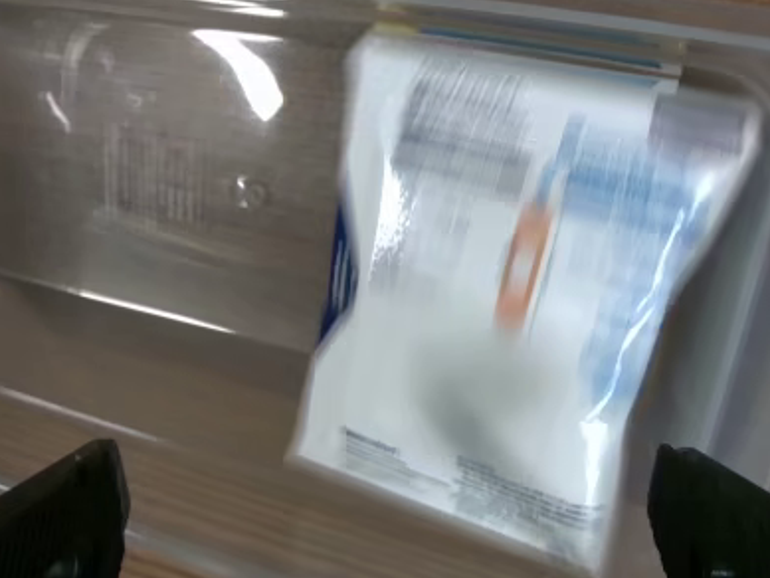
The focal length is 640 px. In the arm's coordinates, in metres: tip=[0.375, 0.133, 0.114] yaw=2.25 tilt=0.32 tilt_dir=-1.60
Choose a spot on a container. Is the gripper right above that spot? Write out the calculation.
Container: pixel (56, 208)
Where the gripper would land: (458, 349)
Gap right in the image ≈ -0.179 m
Gap up in the image ≈ 0.009 m
Image right, in the arm's axes = (cos(yaw), sin(yaw)) = (cos(2.25), sin(2.25)) = (-0.628, 0.778)
Image up, in the arm's axes = (-sin(yaw), cos(yaw)) = (-0.778, -0.628)
Move = gap right × image right + gap up × image up = -0.179 × (-0.628, 0.778) + 0.009 × (-0.778, -0.628) = (0.105, -0.145) m
Target = tip + move = (0.375, 0.133) + (0.105, -0.145) = (0.480, -0.012) m
Distance to move = √(0.105² + (-0.145)²) = 0.179 m
Lined up (within 0.02 m)? 0.179 ≥ 0.02, so no
